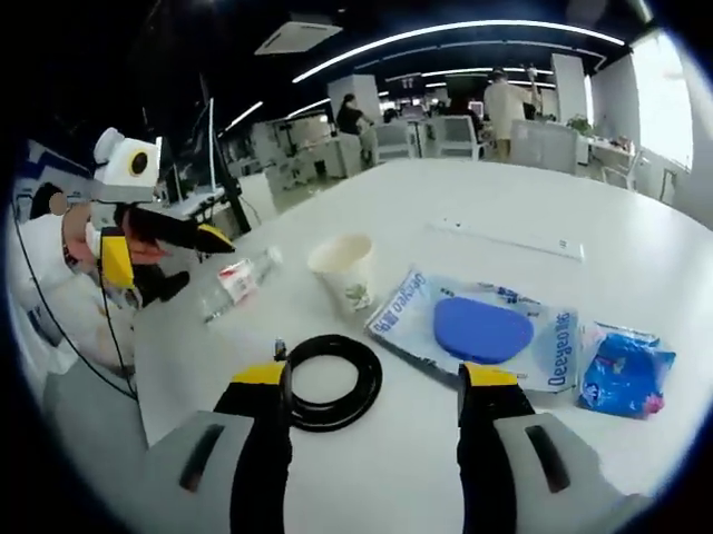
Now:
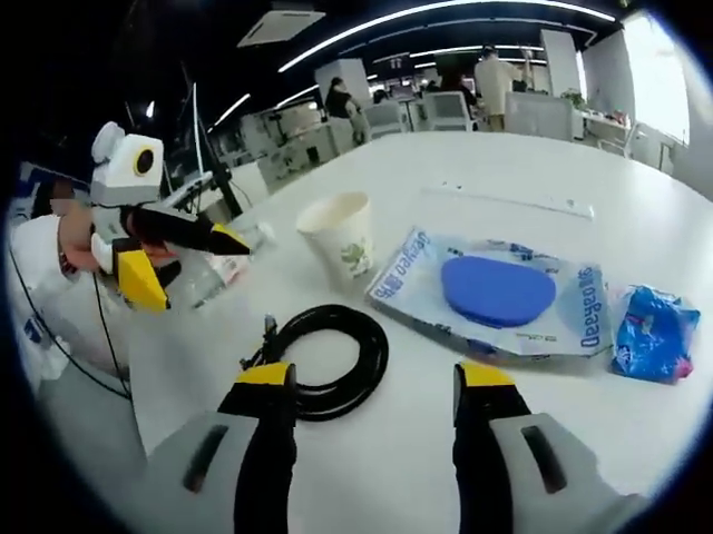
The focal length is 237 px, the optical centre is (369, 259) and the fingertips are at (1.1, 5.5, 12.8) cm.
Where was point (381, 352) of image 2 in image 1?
[376, 378]
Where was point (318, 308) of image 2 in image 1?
[322, 337]
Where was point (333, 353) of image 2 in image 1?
[334, 376]
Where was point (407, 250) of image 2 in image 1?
[404, 290]
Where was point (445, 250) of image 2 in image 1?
[438, 290]
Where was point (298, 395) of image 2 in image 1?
[295, 405]
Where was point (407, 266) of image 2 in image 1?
[403, 304]
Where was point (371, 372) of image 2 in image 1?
[366, 394]
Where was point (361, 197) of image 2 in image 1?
[366, 241]
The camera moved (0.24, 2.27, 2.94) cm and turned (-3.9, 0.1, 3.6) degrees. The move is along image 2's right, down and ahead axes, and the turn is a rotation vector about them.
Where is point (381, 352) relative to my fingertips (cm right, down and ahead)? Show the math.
In image 1: (376, 378)
Lens distortion: small
Corrected for the turn = (376, 378) rotated by (3.9, -0.1, -3.6) degrees = (382, 358)
Disparity in y = 358 - 352 = 6 px, too small to triangulate
Estimated depth ≈ 16.5 cm
Right of the camera ≈ 0.9 cm
Down from the camera ≈ 6.9 cm
From the fingertips = (right, down, depth) - fingertips = (0.9, 6.9, 16.5) - (1.1, 5.5, 12.8) = (-0.2, 1.4, 3.7) cm
Would closing now pinch that exact spot? no
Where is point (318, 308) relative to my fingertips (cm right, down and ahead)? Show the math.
In image 1: (322, 337)
Lens distortion: too large to triangulate
Estimated depth ≈ 21.4 cm
Right of the camera ≈ -4.8 cm
Down from the camera ≈ 4.6 cm
From the fingertips = (right, down, depth) - fingertips = (-4.8, 4.6, 21.4) - (1.1, 5.5, 12.8) = (-5.9, -0.9, 8.6) cm
Would closing now pinch that exact spot? no
